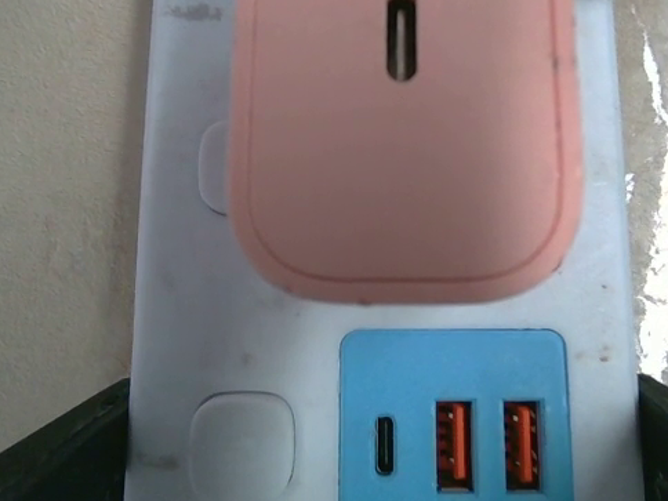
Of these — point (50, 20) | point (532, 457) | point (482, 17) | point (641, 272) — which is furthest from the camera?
point (50, 20)

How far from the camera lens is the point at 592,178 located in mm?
80

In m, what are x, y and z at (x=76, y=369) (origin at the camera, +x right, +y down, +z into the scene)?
(-0.063, 0.029, 0.138)

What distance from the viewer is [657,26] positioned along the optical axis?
120 millimetres

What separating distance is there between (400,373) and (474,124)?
0.040m

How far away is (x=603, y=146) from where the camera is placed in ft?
0.263

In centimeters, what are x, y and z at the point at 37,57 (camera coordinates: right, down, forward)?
(-7.6, -5.0, 14.1)

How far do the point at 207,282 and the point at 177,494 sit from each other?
31 mm

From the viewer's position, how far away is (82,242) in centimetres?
13.9

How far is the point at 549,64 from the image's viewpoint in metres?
0.054

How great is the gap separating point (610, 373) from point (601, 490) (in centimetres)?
1.7

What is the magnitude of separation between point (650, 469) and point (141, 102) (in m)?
0.132

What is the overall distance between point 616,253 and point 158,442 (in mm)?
75

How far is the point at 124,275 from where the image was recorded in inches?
5.39

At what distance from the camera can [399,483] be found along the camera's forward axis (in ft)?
0.260

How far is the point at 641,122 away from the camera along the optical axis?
121 millimetres

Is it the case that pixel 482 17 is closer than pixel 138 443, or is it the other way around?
pixel 482 17

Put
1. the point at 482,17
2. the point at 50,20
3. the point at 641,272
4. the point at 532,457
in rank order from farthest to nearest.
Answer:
1. the point at 50,20
2. the point at 641,272
3. the point at 532,457
4. the point at 482,17

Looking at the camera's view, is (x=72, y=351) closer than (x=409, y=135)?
No

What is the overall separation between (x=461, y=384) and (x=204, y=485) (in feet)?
0.132

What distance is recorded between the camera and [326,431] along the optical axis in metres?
0.081

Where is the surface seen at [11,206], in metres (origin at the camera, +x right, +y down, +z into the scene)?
(-0.081, -0.011, 0.141)

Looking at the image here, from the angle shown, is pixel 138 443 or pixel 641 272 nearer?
pixel 138 443
